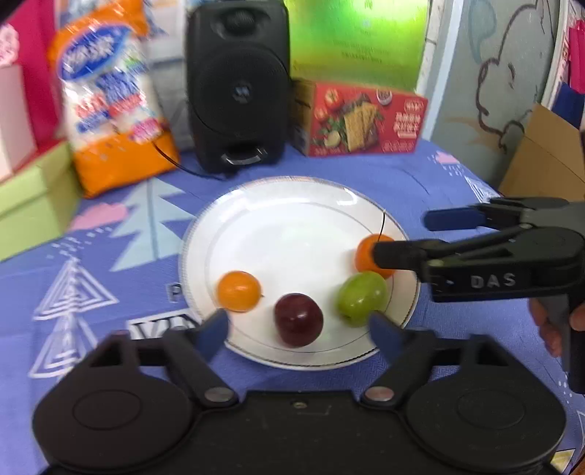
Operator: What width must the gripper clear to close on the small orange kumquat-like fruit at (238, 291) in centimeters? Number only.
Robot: 3.4
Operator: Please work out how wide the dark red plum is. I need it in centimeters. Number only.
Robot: 3.2
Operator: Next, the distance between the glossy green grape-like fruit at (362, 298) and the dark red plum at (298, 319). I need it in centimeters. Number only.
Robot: 4.9
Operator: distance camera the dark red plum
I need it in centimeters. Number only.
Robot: 17.0
